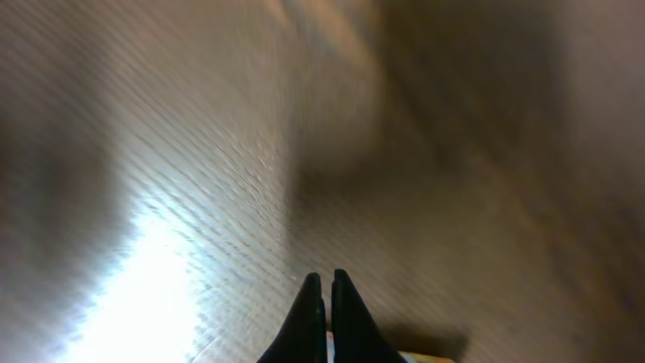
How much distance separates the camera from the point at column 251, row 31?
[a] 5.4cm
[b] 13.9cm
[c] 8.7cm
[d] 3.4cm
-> b
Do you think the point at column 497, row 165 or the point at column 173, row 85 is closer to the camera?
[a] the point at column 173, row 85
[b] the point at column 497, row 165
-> a
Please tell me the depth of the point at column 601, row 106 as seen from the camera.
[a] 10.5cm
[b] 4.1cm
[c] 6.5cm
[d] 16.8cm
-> d
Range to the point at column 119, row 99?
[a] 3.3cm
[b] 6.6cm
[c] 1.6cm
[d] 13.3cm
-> d
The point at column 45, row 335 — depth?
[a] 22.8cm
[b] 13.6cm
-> b
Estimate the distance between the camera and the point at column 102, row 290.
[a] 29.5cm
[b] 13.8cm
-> b
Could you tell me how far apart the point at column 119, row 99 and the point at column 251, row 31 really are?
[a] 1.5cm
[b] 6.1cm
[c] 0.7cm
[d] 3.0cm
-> b
